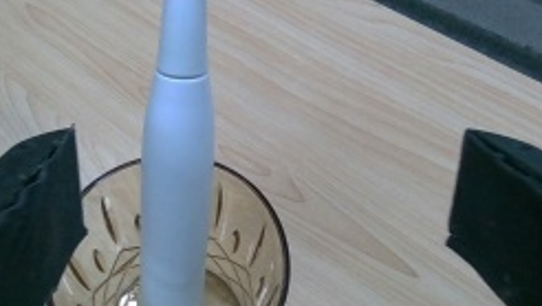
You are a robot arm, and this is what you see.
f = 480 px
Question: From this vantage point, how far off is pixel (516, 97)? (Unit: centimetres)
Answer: 34.9 centimetres

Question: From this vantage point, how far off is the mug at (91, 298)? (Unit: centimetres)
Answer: 18.8 centimetres

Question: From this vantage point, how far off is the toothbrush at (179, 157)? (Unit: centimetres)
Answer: 14.5 centimetres

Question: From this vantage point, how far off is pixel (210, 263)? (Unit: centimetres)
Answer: 24.3 centimetres

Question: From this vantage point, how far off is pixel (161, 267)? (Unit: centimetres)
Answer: 16.8 centimetres

